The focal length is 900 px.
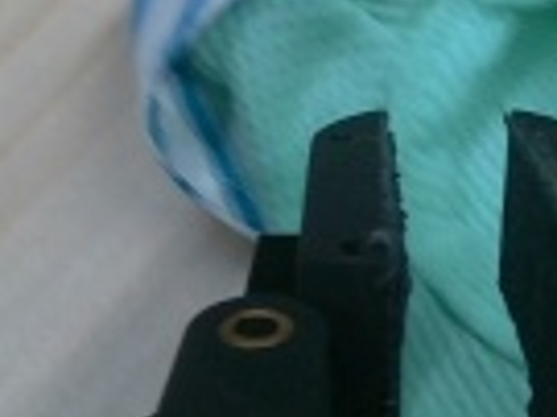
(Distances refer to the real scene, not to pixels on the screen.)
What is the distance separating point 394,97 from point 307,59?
1.5 centimetres

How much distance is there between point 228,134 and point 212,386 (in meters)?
0.080

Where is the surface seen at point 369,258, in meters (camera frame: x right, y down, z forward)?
(0.008, 0.004, 0.078)

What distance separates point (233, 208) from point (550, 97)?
0.056m

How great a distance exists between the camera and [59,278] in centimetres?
15.3

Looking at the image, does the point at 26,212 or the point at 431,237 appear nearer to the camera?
the point at 431,237

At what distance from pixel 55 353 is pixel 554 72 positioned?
0.094 meters

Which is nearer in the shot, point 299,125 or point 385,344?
point 385,344

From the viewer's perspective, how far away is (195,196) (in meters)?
0.140

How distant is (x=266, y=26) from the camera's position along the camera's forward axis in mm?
138

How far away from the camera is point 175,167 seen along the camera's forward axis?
13.9 cm

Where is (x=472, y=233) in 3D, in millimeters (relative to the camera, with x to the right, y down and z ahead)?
(29, 4, 132)

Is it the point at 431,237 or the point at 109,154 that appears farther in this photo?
the point at 109,154

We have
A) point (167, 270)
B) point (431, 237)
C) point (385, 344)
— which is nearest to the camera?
point (385, 344)

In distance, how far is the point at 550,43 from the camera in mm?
147

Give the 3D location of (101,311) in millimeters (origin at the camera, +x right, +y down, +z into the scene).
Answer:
(-28, 16, 150)

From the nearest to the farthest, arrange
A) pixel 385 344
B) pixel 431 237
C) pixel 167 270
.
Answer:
pixel 385 344, pixel 431 237, pixel 167 270

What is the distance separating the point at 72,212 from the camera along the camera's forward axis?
6.15 inches

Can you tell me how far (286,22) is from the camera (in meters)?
0.137

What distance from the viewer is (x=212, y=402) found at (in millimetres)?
65

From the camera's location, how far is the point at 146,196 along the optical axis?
6.13 inches

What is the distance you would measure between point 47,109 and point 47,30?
1.6 centimetres

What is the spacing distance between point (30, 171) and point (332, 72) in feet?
0.187
